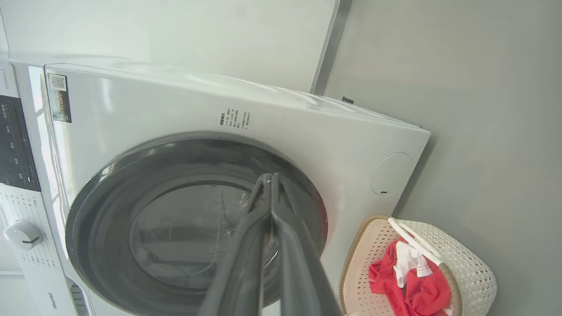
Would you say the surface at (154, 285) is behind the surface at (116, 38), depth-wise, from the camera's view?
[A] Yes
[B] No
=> [B]
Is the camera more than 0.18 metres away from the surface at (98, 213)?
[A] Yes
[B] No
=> [A]
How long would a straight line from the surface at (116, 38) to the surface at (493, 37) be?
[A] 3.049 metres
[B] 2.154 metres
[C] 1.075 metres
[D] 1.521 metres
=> [C]
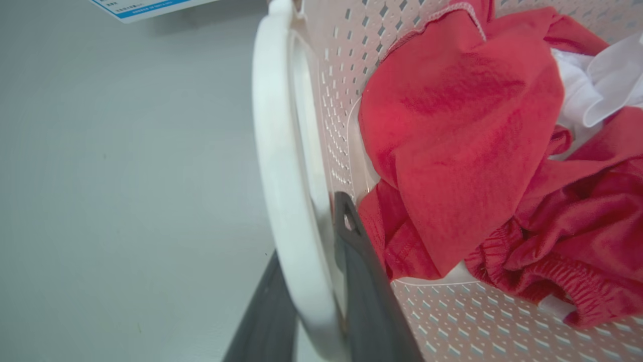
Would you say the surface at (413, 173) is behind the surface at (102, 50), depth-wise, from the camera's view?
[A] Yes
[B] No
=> [B]
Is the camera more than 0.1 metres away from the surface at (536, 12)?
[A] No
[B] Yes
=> [B]
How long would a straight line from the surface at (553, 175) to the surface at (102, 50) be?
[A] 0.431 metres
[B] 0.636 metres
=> [A]
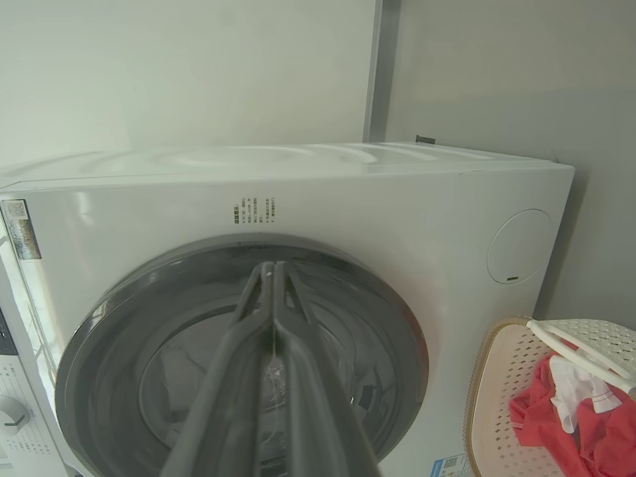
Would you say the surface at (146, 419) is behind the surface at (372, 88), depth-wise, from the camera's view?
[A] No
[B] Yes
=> [A]
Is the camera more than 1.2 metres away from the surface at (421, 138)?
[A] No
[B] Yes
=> [A]
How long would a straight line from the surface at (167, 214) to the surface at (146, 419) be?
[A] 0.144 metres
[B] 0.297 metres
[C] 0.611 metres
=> [B]
